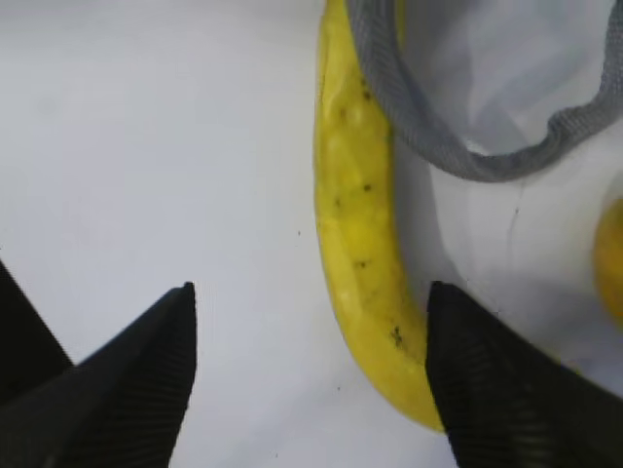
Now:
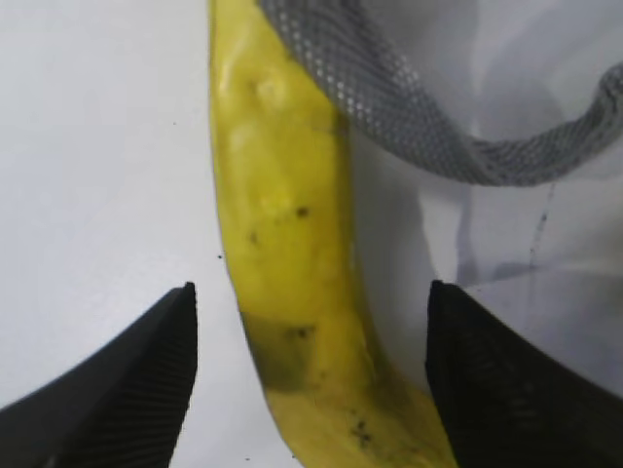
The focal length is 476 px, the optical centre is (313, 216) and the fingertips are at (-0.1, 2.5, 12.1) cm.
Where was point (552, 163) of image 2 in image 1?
[517, 167]
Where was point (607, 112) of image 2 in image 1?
[552, 139]
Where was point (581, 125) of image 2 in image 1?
[537, 147]
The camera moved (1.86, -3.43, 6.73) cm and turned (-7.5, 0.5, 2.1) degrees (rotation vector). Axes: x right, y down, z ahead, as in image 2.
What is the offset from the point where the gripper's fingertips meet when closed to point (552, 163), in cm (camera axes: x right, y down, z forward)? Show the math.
Same point in image 1: (517, 167)
Lens distortion: small
With the camera's turn undone = (517, 167) rotated by (7.5, -0.5, -2.1) degrees = (514, 96)
Disparity in y = 96 − 163 = -67 px
Pixels from centre = 96 − 216 = -120 px
Depth = (focal length × move down − pixels from centre × move ahead) / disparity = (476 × (-3.43) − (-120) × 6.73) / (-67) = (-1632.68 − (-807.6)) / (-67) = -825.08 / (-67) = 12.3 cm
Right of the camera = (x − centre x) × depth / focal length = (552 − 313) × 12.3 / 476 = 6.2 cm
Down from the camera = (y − centre y) × depth / focal length = (163 − 216) × 12.3 / 476 = -1.4 cm
From the fingertips = (right, down, depth) − fingertips = (6.2, -1.4, 12.3) − (-0.1, 2.5, 12.1) = (6.3, -3.9, 0.2) cm
Between the fingers? no
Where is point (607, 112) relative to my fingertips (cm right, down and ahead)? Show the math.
Same point in image 1: (552, 139)
Lens distortion: small
With the camera's turn undone = (552, 139) rotated by (7.5, -0.5, -2.1) degrees = (550, 65)
Disparity in x = 550 − 607 = -57 px
Pixels from centre = 550 − 313 = 237 px
Depth = (focal length × move right − pixels from centre × move ahead) / disparity = (476 × 1.86 − 237 × 6.73) / (-57) = (885.36 − 1595.01) / (-57) = -709.65 / (-57) = 12.4 cm
Right of the camera = (x − centre x) × depth / focal length = (607 − 313) × 12.4 / 476 = 7.7 cm
Down from the camera = (y − centre y) × depth / focal length = (112 − 216) × 12.4 / 476 = -2.7 cm
From the fingertips = (right, down, depth) − fingertips = (7.7, -2.7, 12.4) − (-0.1, 2.5, 12.1) = (7.8, -5.2, 0.3) cm
Between the fingers? no
